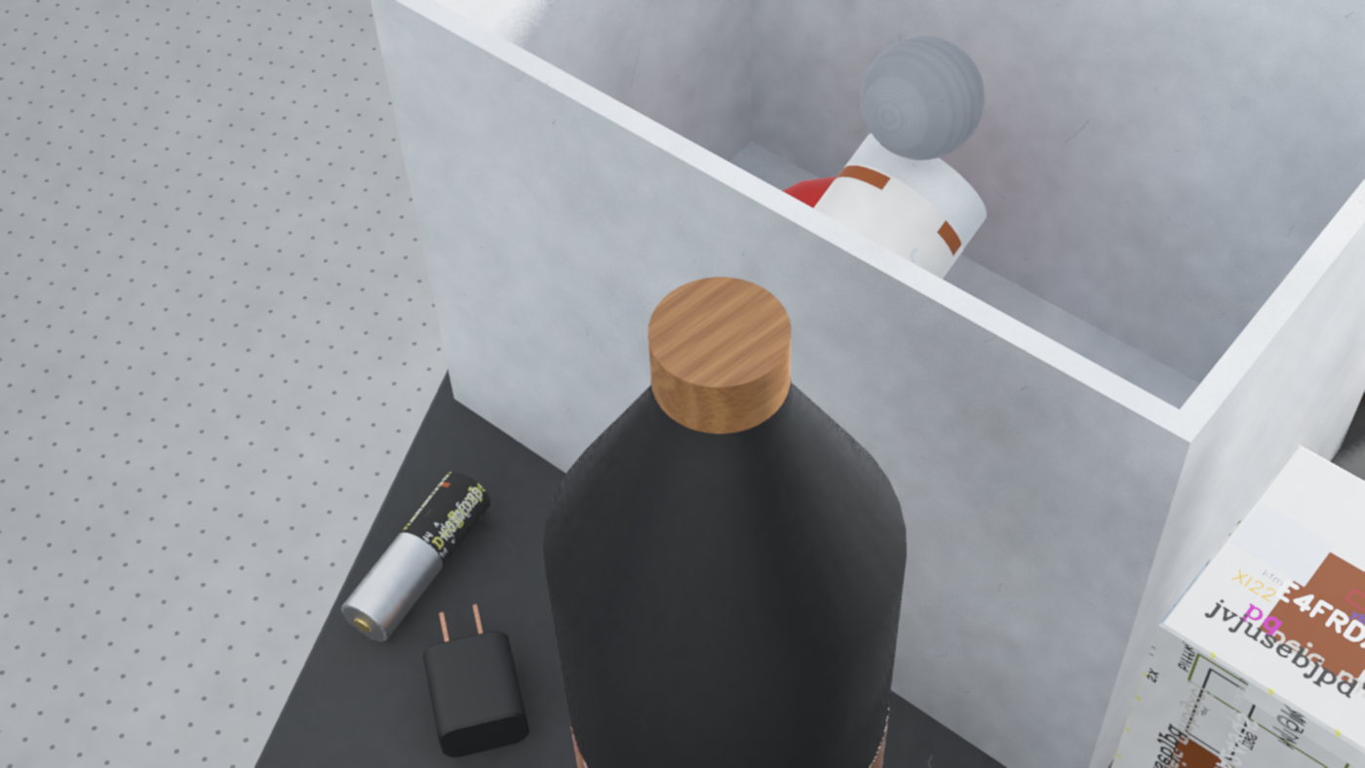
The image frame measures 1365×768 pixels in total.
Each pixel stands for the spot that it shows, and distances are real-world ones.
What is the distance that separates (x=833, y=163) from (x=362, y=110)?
1.345 metres

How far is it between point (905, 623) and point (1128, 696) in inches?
3.10

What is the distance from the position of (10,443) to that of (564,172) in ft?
4.493

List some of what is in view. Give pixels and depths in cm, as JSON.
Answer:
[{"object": "plug", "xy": [475, 692], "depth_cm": 66.1}, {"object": "bottle", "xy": [725, 559], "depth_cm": 40.6}]

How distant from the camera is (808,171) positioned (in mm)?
841

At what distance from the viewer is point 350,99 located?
6.874 feet

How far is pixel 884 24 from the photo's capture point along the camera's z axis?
74.5cm

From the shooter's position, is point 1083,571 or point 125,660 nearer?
point 1083,571

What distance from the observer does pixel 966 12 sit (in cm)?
71.0

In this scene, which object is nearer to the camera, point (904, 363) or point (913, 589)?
point (904, 363)

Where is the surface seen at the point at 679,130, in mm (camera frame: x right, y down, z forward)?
(-1, -109, 796)

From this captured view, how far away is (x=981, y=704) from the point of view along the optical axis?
64.3 cm

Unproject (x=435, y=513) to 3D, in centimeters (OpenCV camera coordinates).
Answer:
(-9.5, 5.0, 71.1)

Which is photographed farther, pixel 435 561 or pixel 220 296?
pixel 220 296

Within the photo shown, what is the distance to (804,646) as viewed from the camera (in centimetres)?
41.9

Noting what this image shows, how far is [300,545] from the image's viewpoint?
5.660 feet

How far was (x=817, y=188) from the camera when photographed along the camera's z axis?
725mm

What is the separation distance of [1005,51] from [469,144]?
8.62 inches
